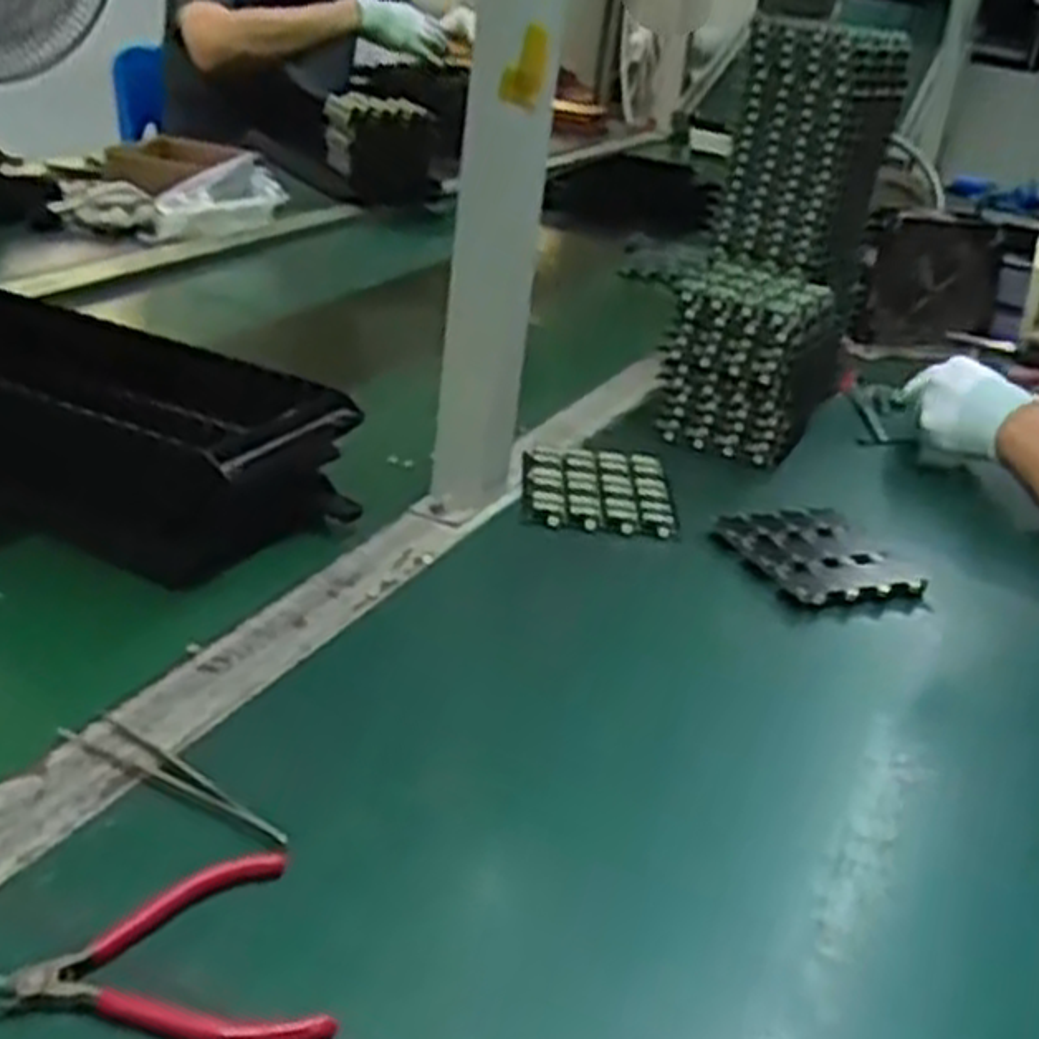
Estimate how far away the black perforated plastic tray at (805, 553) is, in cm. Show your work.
Endpoints: (710, 533), (928, 583)
True size ≈ 15.0 cm
Size in pixels = √((928 − 710)² + (583 − 533)²) = 224 px
Focal length ≈ 1260 px
Depth = focal length × true size / size in pixels = 1260 × 15.0 / 224 = 84.4 cm
